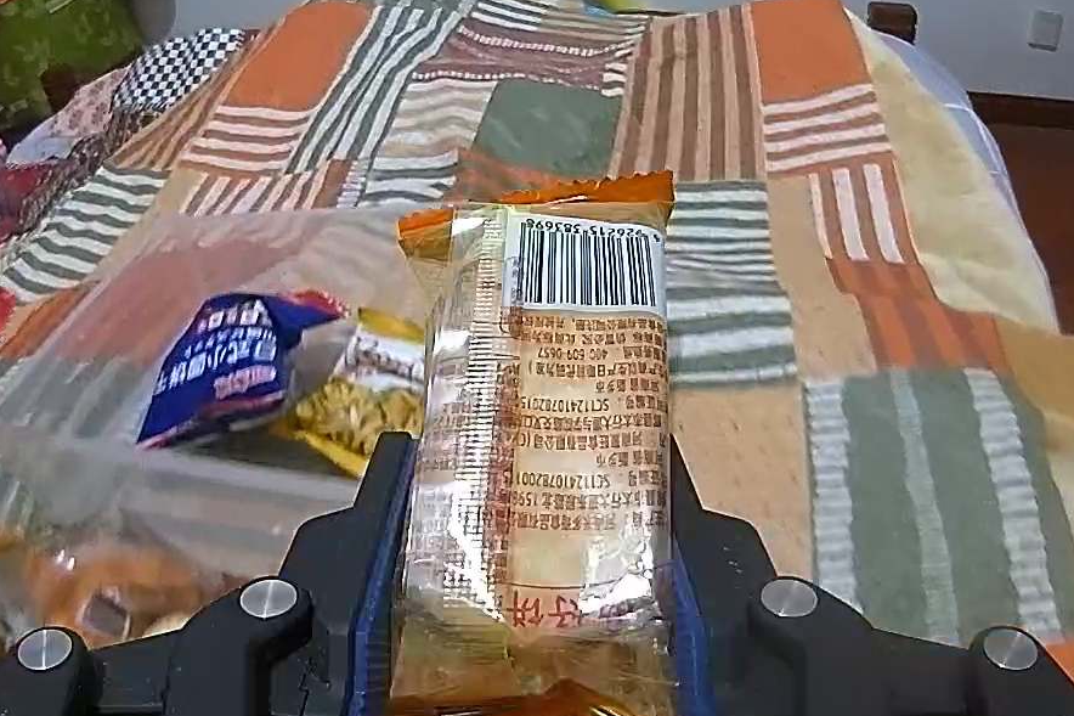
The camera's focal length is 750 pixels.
### After spinning the image half a turn, is the blue packet at pixel (x=226, y=372) on the right-hand side?
a. no
b. yes
b

### From which side should air be blown at the blue packet at pixel (x=226, y=372) to move it toward the photo's middle, left or right?
a. right
b. left
b

